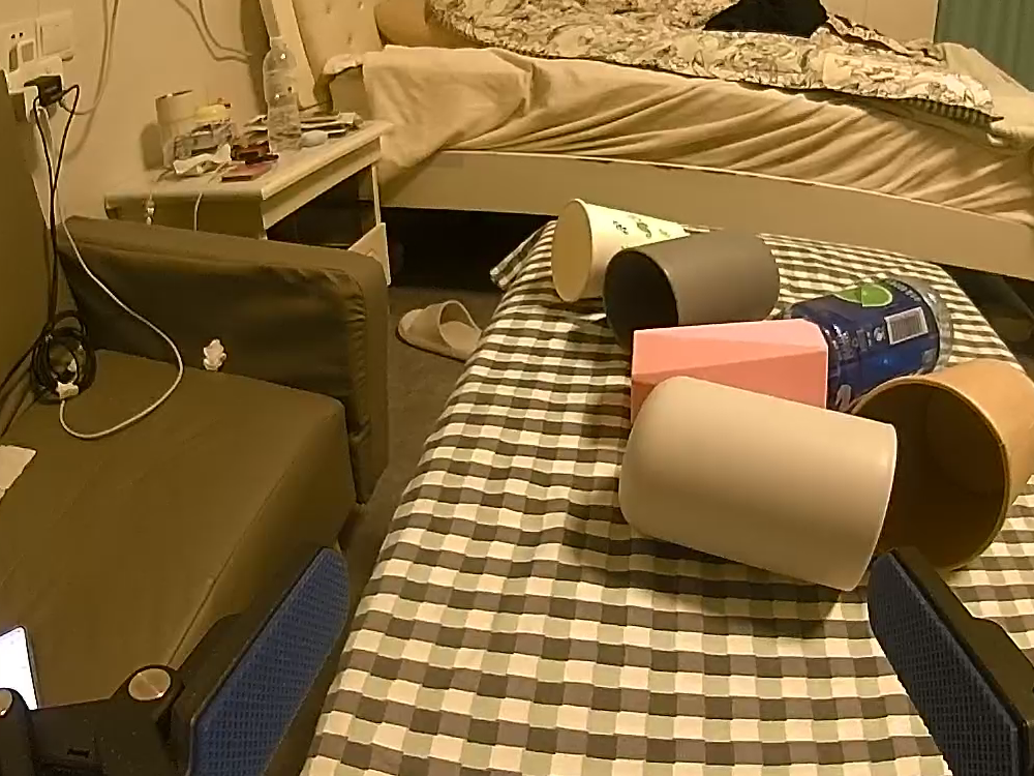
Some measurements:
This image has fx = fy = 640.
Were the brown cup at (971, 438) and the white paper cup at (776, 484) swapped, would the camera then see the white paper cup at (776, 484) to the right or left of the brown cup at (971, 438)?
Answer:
Right.
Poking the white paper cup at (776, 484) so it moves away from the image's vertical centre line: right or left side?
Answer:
Left.
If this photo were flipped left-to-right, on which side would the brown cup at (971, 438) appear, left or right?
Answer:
Left.
